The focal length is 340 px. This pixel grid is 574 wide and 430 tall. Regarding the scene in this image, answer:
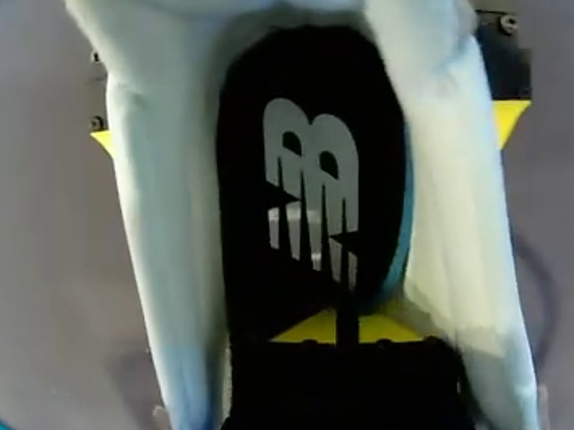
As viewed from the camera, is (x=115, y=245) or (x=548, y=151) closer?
(x=548, y=151)

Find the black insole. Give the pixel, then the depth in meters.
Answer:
(313,184), 0.101 meters

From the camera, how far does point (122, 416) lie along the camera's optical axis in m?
0.179

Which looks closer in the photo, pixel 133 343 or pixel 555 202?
pixel 555 202

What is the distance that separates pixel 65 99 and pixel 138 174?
144mm

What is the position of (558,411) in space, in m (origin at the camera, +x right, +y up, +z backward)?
(0.153, -0.129, -0.133)

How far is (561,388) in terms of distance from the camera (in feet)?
0.429

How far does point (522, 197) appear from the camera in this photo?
0.398 ft

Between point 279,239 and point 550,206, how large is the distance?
11.8cm

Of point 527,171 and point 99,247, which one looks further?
point 99,247

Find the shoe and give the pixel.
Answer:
(466, 184)

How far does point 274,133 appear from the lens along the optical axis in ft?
0.331

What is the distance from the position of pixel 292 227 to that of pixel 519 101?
0.076 metres

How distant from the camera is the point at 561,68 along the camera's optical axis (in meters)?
0.108

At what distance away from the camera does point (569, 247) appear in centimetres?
12.0

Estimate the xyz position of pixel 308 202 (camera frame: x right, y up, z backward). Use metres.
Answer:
(0.007, 0.004, -0.104)

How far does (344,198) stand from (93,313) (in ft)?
0.518

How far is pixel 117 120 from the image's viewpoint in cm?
5.3

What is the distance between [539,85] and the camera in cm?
11.2
